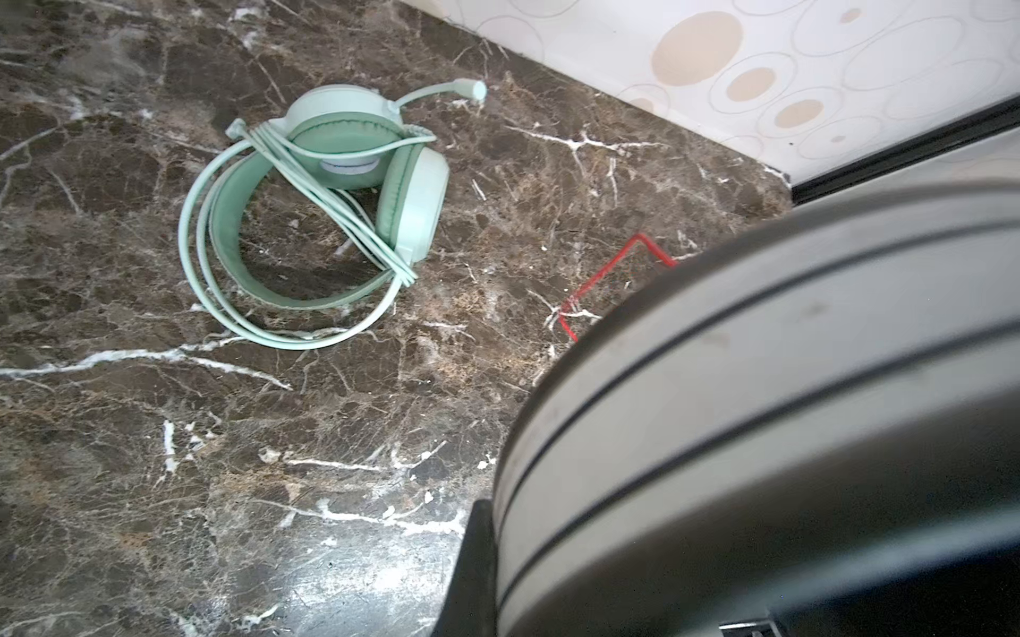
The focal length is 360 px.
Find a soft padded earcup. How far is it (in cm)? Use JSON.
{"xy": [405, 157], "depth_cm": 29.7}
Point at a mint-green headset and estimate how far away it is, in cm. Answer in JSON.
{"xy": [341, 144], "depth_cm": 28.3}
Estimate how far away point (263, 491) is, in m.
0.312
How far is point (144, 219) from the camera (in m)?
0.300
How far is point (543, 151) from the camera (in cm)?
46.8
